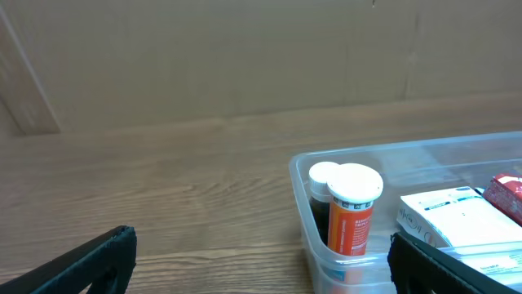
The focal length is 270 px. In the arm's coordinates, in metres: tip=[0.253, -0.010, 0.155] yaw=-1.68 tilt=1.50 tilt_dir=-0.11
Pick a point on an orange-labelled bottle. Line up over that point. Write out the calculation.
Orange-labelled bottle: at (352, 209)
Going straight down, the gripper lands: below the picture
Gap right in the picture ≈ 0.053 m
Gap up in the picture ≈ 0.053 m
Picture right, in the arm's axes = (cos(yaw), sin(yaw)) = (cos(-1.68), sin(-1.68)) = (-0.109, -0.994)
Picture up, in the arm's axes = (-sin(yaw), cos(yaw)) = (0.994, -0.109)
Move = gap right × picture right + gap up × picture up = 0.053 × (-0.109, -0.994) + 0.053 × (0.994, -0.109) = (0.047, -0.058) m
Goal = tip + move = (0.253, -0.010) + (0.047, -0.058) = (0.300, -0.068) m
Distance to move = √(0.047² + (-0.058)²) = 0.075 m
Lined up to begin with (within 0.02 m)? 0.075 ≥ 0.02, so no
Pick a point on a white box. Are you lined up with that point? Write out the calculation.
White box: at (449, 214)
Going straight down, the gripper lands: below the picture
Gap right in the picture ≈ 0.177 m
Gap up in the picture ≈ 0.126 m
Picture right, in the arm's axes = (cos(yaw), sin(yaw)) = (cos(-1.68), sin(-1.68)) = (-0.109, -0.994)
Picture up, in the arm's axes = (-sin(yaw), cos(yaw)) = (0.994, -0.109)
Move = gap right × picture right + gap up × picture up = 0.177 × (-0.109, -0.994) + 0.126 × (0.994, -0.109) = (0.106, -0.190) m
Goal = tip + move = (0.253, -0.010) + (0.106, -0.190) = (0.359, -0.200) m
Distance to move = √(0.106² + (-0.190)²) = 0.218 m
Lined up (within 0.02 m)? 0.218 ≥ 0.02, so no
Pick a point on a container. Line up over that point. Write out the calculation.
Container: at (303, 205)
Going straight down, the gripper lands: below the picture
Gap right in the picture ≈ 0.029 m
Gap up in the picture ≈ 0.092 m
Picture right, in the arm's axes = (cos(yaw), sin(yaw)) = (cos(-1.68), sin(-1.68)) = (-0.109, -0.994)
Picture up, in the arm's axes = (-sin(yaw), cos(yaw)) = (0.994, -0.109)
Move = gap right × picture right + gap up × picture up = 0.029 × (-0.109, -0.994) + 0.092 × (0.994, -0.109) = (0.088, -0.039) m
Goal = tip + move = (0.253, -0.010) + (0.088, -0.039) = (0.341, -0.049) m
Distance to move = √(0.088² + (-0.039)²) = 0.096 m
Lined up to begin with (within 0.02 m)? 0.096 ≥ 0.02, so no
